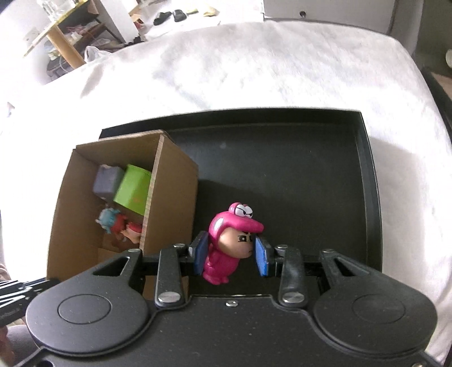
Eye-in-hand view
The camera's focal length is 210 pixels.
Which half of the frame is the worse place to drop a tool that must not touch the part of the black tray @ x=302, y=167, right or left? right
If this photo were flipped left-to-right, on which side would the cardboard box @ x=77, y=246 appear, right or left? right
